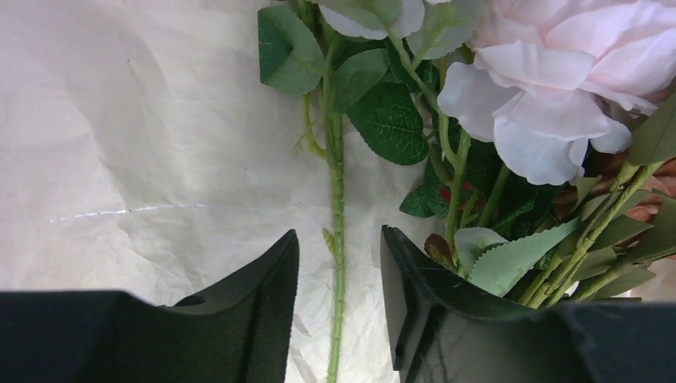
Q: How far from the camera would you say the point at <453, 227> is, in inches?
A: 5.9 inches, roughly.
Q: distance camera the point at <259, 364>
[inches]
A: I'd say 2.7 inches.
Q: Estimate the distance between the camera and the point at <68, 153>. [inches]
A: That's 5.6 inches.
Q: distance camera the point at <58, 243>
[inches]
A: Approximately 6.0 inches.
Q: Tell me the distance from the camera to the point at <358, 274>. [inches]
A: 7.2 inches from the camera.
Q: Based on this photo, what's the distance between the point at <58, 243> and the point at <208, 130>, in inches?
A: I'd say 3.4 inches.
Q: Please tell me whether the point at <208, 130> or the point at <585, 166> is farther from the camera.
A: That's the point at <208, 130>.
